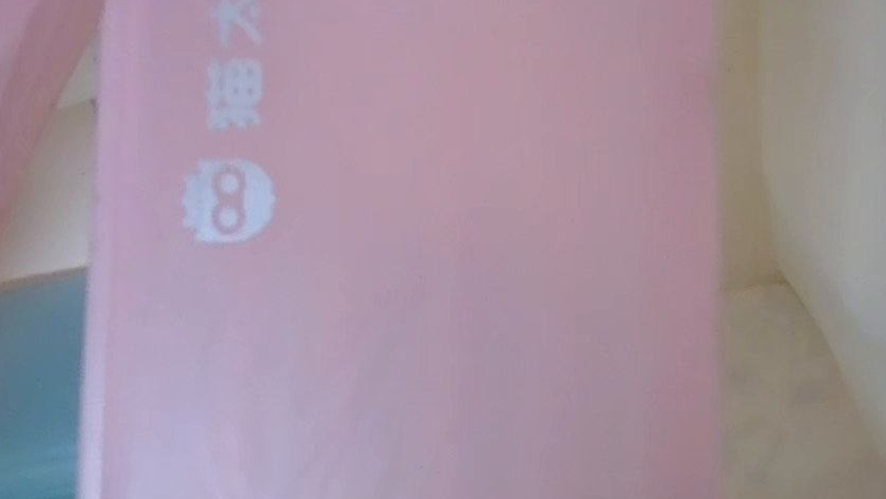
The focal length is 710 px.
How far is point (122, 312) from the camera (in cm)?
7.8
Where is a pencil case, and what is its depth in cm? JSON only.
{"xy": [401, 324], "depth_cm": 7.5}
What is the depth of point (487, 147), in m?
0.076
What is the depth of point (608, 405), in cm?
7.4
